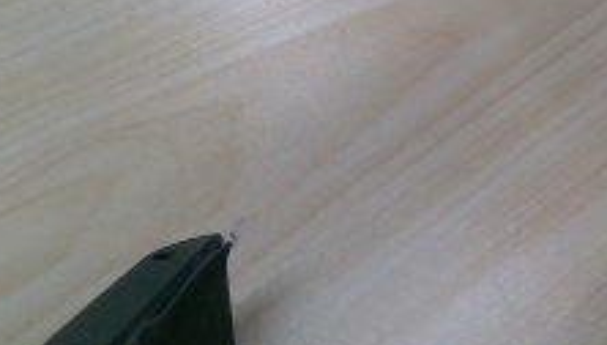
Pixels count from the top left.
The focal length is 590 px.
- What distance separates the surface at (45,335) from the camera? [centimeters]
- 11.7 centimeters.
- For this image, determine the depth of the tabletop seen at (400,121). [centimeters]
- 13.2 centimeters.
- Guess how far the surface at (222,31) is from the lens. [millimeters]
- 155 millimeters.
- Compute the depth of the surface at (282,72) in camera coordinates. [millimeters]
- 145 millimeters.
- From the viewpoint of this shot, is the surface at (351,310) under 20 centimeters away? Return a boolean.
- True
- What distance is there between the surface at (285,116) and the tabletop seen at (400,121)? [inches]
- 1.0 inches.
